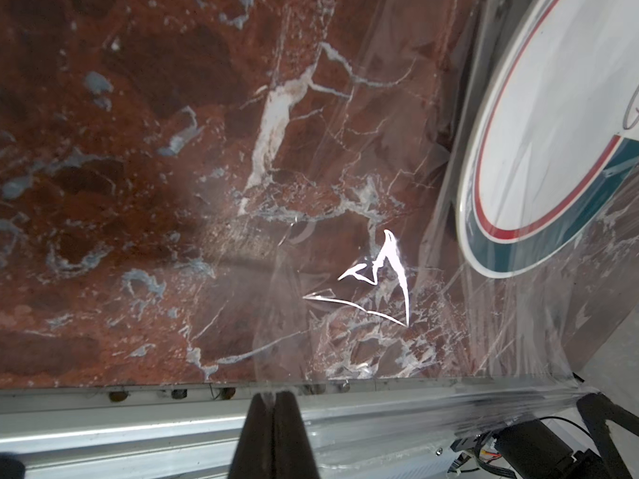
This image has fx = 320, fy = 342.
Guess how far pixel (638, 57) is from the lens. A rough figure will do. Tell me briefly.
The distance between the lens and pixel (638, 57) is 21cm.
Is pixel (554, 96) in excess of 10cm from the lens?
yes
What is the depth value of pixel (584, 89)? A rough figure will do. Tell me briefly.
From the lens, pixel (584, 89) is about 20cm away.
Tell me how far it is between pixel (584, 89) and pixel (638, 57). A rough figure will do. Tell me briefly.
The distance separating pixel (584, 89) and pixel (638, 57) is roughly 4cm.
